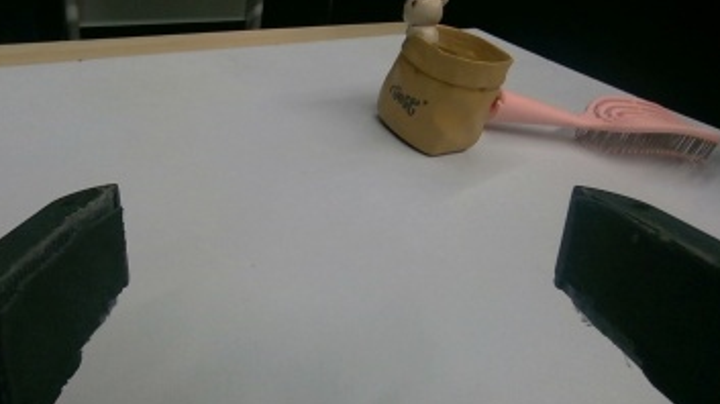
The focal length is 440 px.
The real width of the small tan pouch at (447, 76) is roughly eight centimetres.
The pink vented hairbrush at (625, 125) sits thirty-nine centimetres from the camera.
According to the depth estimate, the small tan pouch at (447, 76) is thirty centimetres from the camera.
